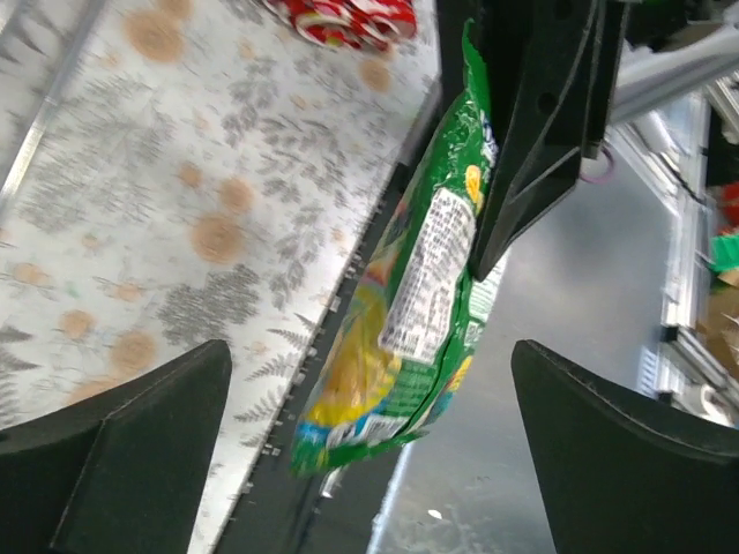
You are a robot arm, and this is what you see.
(1) Does the spot at <191, 178> appear closer to the camera than the spot at <455, 286> in this picture?
Solution: no
(2) Any idea how far the spot at <23, 373> is from the spot at <210, 519> in cm? No need to be exact.
Solution: 16 centimetres
(3) How far away does the spot at <210, 519> sit from the point where this was shot in cm? No need to be exact.
Solution: 35 centimetres
(4) What's farther from the viewpoint: the spot at <728, 306> or the spot at <691, 420>?
Solution: the spot at <728, 306>
(5) Need the closer of the spot at <8, 439> and the spot at <23, 373> to the camera.
Solution: the spot at <8, 439>
(6) Compute the norm of the vector from the spot at <455, 286> to the spot at <728, 306>. [cm] No need to be exact.
Solution: 287 centimetres
